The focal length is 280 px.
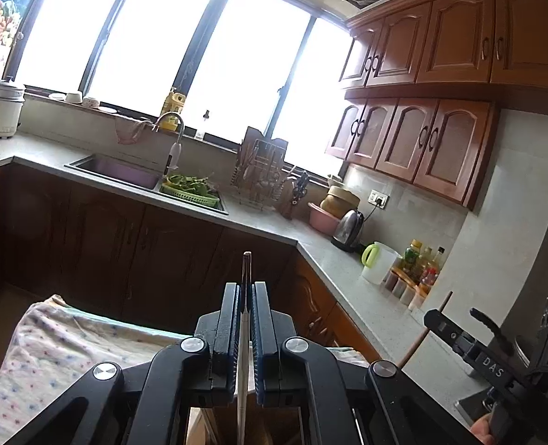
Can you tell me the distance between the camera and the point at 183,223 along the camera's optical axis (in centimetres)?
119.8

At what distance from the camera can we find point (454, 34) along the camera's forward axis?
0.83m

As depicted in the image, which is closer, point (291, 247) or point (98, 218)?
point (98, 218)

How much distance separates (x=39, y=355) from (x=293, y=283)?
1083 millimetres

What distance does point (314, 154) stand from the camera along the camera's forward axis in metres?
2.06

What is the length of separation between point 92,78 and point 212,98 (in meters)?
0.86

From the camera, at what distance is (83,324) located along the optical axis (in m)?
0.42

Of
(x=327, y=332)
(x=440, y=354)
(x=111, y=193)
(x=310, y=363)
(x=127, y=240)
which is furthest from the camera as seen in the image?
(x=127, y=240)

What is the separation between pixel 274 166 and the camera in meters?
1.61

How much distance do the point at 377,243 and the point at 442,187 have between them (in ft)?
1.32

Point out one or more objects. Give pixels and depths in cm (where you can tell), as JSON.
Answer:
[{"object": "thin silver metal chopstick", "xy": [241, 382]}, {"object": "sink", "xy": [117, 172]}, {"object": "flowered cloth", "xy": [62, 345], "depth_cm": 35.1}, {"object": "L-shaped counter", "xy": [265, 230], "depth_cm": 132.3}]

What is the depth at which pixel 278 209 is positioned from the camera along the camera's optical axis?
68.28 inches

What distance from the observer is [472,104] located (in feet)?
2.84

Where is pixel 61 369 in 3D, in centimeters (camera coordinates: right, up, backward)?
(-32.5, -23.8, -31.0)

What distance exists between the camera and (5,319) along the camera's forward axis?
82.9 cm

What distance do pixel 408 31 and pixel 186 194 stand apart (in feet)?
4.66

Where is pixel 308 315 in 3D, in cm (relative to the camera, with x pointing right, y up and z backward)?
(14.2, -37.4, -109.9)

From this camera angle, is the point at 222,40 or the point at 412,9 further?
the point at 222,40
